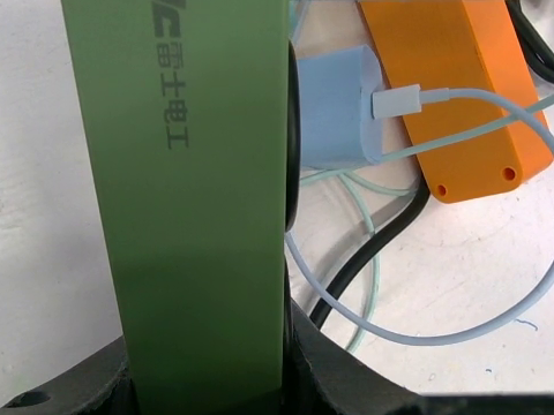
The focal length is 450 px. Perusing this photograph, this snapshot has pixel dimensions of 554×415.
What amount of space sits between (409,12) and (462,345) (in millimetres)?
178

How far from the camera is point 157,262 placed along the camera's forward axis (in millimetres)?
70

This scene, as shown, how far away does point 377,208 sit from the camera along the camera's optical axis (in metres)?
0.233

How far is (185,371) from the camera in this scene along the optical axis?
0.080m

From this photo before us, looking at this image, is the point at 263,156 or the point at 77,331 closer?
the point at 263,156

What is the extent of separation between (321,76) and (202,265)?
12.3cm

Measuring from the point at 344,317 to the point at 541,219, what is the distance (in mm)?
174

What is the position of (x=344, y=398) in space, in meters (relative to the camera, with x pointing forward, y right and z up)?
(0.069, 0.011, -0.030)

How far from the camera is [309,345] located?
0.098 meters

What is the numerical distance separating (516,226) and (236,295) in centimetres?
26.6

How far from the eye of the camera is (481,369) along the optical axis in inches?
10.25

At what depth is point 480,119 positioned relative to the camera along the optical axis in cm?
20.9

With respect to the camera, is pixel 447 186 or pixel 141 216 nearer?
pixel 141 216

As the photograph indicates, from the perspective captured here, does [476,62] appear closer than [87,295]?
No

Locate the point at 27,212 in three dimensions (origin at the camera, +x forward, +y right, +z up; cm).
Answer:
(15.2, -8.7, -0.2)

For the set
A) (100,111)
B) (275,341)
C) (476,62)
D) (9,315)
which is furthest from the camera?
(476,62)

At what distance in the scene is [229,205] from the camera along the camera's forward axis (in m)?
0.068

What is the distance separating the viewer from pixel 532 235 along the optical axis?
0.297 meters

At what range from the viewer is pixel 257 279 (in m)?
0.074

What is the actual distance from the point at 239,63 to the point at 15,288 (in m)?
0.130

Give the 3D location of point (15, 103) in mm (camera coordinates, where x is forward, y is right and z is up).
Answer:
(154, -91, 37)

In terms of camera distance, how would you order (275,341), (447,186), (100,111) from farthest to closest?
1. (447,186)
2. (275,341)
3. (100,111)

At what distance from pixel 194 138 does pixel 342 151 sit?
12.0 centimetres
